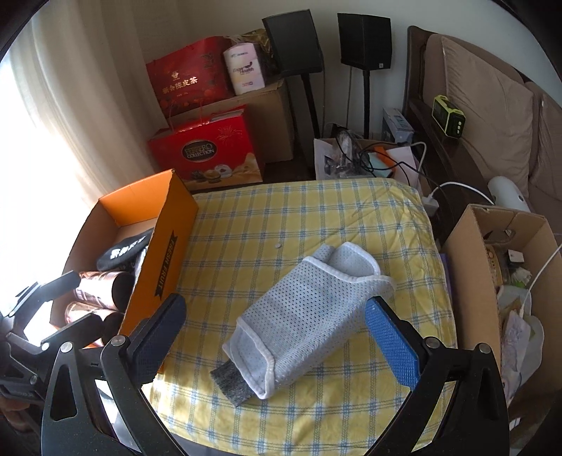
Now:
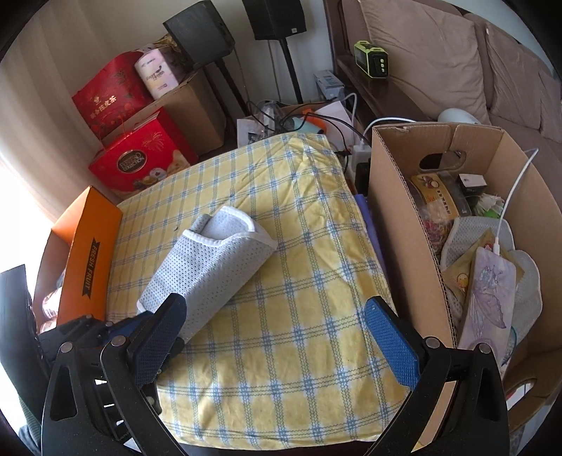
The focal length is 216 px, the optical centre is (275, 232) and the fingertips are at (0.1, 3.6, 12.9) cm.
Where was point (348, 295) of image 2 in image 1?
[435, 335]
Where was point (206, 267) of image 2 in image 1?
[344, 302]
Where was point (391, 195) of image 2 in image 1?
[469, 262]
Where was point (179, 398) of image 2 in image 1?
[273, 417]
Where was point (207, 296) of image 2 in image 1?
[341, 331]
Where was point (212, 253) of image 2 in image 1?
[347, 289]
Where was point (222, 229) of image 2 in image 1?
[350, 265]
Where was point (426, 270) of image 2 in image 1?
[490, 323]
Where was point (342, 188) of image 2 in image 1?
[432, 246]
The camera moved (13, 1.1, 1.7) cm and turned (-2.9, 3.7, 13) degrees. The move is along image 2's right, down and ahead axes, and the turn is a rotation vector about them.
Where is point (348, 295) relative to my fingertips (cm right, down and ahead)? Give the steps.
In image 1: (435, 335)
Lens distortion: too large to triangulate
Depth ≈ 17.9 cm
Right of the camera ≈ 6.5 cm
Down from the camera ≈ 5.6 cm
Offset = (right, down, depth) - fingertips = (6.5, 5.6, 17.9) - (0.1, 3.6, 12.9) = (6.4, 2.0, 5.0) cm
Between the fingers? no
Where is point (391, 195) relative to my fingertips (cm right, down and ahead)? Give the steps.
In image 1: (469, 262)
Lens distortion: too large to triangulate
Depth ≈ 18.9 cm
Right of the camera ≈ 11.4 cm
Down from the camera ≈ -3.6 cm
Offset = (right, down, depth) - fingertips = (11.4, -3.6, 18.9) - (0.1, 3.6, 12.9) = (11.3, -7.2, 6.0) cm
Between the fingers? no
